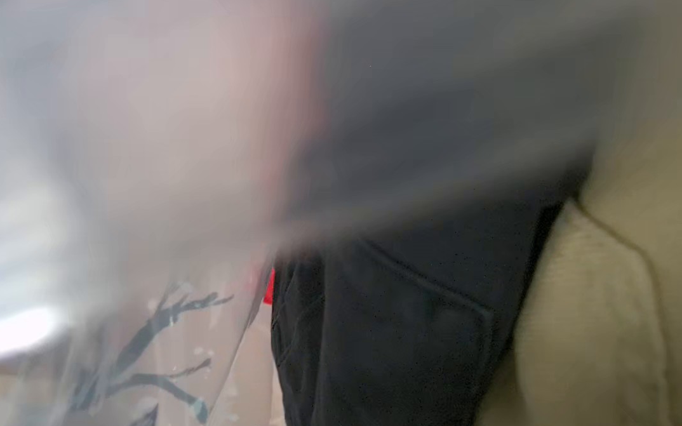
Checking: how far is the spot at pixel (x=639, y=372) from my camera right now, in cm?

Estimated at 8.7 centimetres.

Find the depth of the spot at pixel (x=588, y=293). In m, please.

It's 0.094 metres away.

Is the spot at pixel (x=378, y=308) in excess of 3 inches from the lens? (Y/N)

Y

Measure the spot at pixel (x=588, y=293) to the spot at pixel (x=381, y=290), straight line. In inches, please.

The distance is about 1.8 inches.

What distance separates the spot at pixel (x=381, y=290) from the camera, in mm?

Around 114 millimetres.

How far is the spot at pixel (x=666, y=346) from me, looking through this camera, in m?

Roughly 0.083 metres from the viewpoint.

